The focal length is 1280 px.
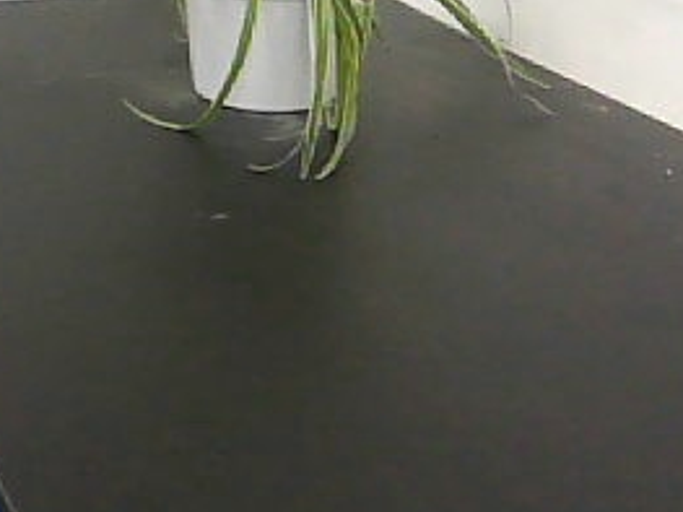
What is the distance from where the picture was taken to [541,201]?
3.428 feet

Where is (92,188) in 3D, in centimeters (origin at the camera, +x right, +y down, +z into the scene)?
(-19.4, -5.3, 99.6)

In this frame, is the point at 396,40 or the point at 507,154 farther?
the point at 396,40

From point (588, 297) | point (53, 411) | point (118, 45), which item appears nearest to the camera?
point (53, 411)

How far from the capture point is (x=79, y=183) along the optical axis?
1.00m

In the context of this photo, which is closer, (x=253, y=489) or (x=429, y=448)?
(x=253, y=489)

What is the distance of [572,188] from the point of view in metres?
1.08

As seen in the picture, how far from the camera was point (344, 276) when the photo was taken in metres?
0.90

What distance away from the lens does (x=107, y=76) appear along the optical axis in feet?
4.07

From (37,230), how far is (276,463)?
1.073 feet

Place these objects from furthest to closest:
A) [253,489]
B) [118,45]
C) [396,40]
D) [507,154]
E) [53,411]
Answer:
1. [396,40]
2. [118,45]
3. [507,154]
4. [53,411]
5. [253,489]

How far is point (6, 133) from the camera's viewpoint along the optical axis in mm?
1084

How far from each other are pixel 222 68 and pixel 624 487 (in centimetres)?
61.6

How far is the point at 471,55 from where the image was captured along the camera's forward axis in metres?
1.38

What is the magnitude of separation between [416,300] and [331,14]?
292 mm

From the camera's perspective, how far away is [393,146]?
112.9cm

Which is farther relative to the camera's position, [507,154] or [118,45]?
[118,45]

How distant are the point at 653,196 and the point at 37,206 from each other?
1.607 ft

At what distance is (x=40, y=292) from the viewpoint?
835 mm

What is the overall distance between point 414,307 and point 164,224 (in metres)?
0.21

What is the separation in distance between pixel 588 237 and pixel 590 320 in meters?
0.13

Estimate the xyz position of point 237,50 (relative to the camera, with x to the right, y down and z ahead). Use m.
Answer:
(-0.088, -0.174, 1.101)

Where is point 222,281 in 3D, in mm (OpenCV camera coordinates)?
(-80, 17, 870)
